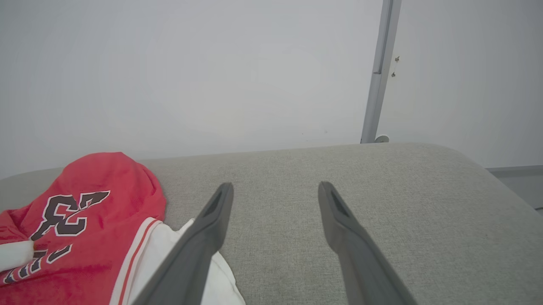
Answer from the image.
From the camera, how far is the point at (305, 256) in centimeters? Answer: roughly 23.1 cm
Taking 9 cm as the threshold, is the point at (85, 282) beyond it from the camera? True or false? Answer: true
Can you tell how far the point at (69, 293) is from the camera in centimeters? Answer: roughly 20.2 cm
